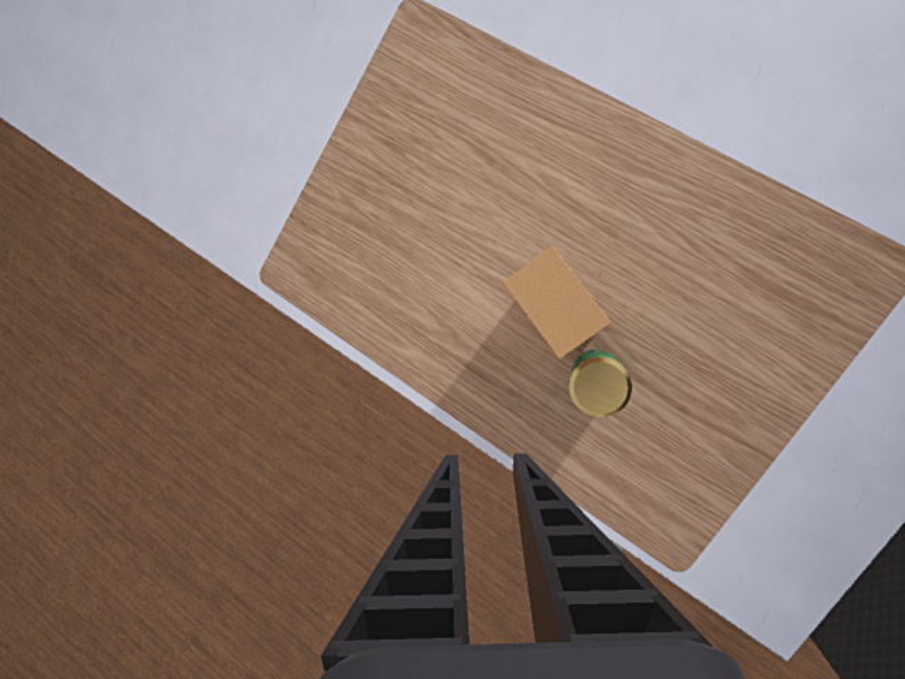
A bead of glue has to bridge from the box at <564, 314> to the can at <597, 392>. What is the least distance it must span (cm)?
1.4 cm.
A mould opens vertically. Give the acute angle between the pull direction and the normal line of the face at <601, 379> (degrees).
0°.
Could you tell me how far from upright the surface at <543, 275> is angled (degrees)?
90°.
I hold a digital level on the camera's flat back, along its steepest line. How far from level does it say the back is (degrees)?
15°.
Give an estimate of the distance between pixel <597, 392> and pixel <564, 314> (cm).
7.4 cm.
